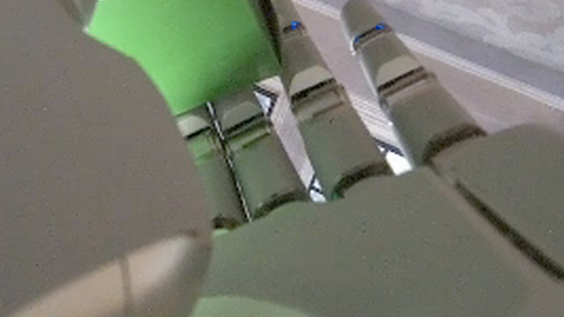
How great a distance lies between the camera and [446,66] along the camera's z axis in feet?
1.532

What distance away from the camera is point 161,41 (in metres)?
0.115

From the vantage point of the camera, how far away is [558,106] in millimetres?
469

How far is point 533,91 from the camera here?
46.8 centimetres

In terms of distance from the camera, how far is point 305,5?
46.6 centimetres

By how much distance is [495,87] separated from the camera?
46.9cm
